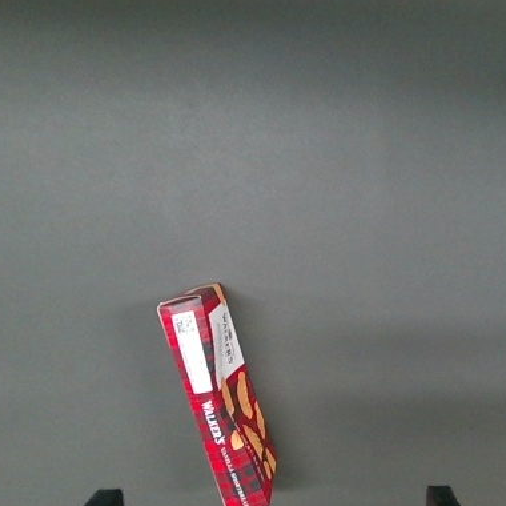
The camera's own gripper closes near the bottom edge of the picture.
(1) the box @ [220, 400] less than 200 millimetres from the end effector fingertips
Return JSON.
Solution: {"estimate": false}
